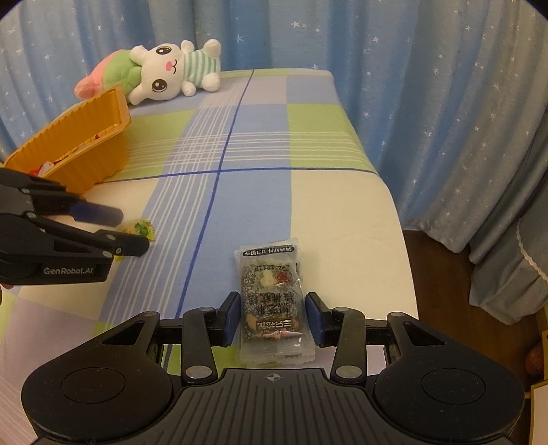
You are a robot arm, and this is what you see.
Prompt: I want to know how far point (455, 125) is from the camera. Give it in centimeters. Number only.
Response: 64.4

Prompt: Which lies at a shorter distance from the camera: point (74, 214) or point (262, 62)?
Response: point (74, 214)

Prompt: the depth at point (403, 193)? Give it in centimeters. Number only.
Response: 81.1

